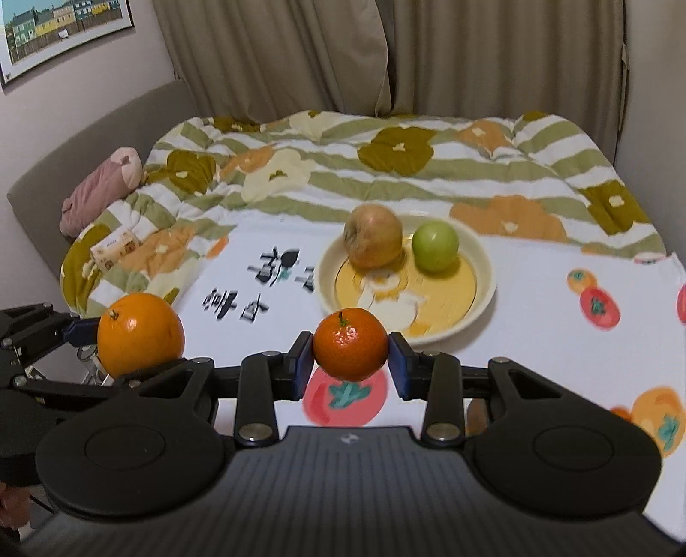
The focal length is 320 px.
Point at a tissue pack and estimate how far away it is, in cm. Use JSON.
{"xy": [116, 248], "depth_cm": 77.3}
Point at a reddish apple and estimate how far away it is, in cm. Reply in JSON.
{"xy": [373, 241], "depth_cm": 34.3}
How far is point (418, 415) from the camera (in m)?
0.256
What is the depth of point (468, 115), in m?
1.215
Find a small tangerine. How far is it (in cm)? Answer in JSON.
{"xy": [350, 344], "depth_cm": 12.1}
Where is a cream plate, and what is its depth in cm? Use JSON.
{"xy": [482, 278], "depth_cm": 33.3}
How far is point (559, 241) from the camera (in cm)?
60.6
